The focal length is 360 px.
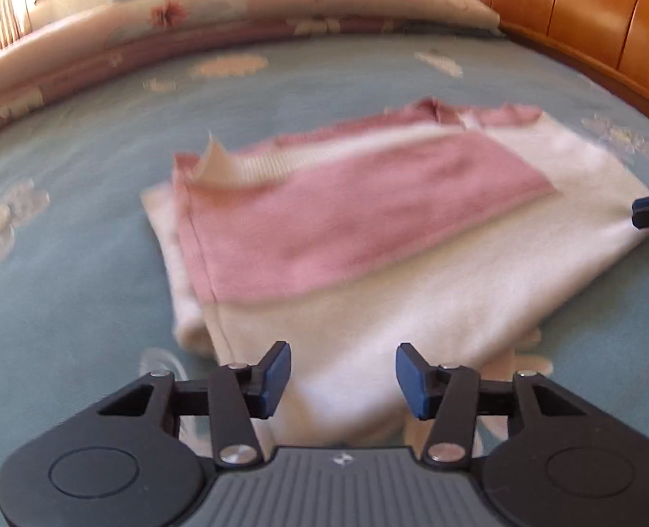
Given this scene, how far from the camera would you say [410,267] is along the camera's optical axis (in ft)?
0.708

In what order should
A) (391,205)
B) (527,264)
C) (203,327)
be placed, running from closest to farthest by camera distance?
(203,327) < (527,264) < (391,205)

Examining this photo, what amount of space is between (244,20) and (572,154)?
27.82 inches

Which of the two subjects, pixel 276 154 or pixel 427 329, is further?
pixel 276 154

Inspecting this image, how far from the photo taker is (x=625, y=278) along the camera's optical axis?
0.219 m

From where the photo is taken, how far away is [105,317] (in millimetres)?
204

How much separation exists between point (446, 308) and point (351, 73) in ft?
1.513

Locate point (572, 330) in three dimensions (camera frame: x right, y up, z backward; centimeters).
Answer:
(16.5, -4.5, -19.1)

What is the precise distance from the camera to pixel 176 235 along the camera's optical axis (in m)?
0.231

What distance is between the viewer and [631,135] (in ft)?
1.430

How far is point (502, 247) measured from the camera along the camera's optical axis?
0.733ft

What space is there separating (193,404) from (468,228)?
0.212m

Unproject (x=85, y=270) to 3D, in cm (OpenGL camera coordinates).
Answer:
(-18.8, -0.5, -23.2)

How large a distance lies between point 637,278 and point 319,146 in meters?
0.320

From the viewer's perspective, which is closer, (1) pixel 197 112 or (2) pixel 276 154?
(2) pixel 276 154

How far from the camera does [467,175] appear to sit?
0.276 metres

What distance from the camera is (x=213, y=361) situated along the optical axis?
0.185 m

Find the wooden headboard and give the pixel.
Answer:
(632, 25)
